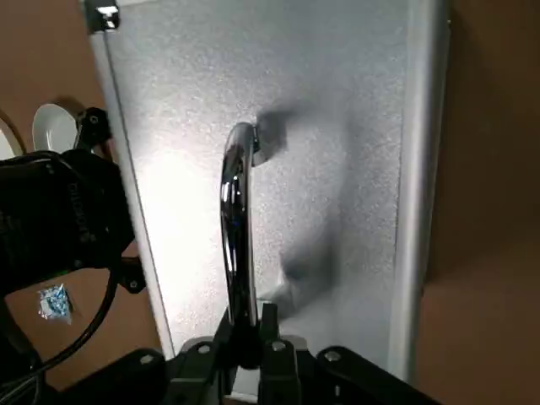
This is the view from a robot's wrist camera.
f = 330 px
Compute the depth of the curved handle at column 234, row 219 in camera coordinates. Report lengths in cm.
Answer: 12.0 cm
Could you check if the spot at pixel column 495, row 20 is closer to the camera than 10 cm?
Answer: no
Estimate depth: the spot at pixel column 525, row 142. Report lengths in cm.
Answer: 23.8 cm
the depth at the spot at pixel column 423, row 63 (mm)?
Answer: 133 mm
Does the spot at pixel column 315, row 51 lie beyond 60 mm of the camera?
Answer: yes
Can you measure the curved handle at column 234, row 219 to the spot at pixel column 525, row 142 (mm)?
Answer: 238 mm
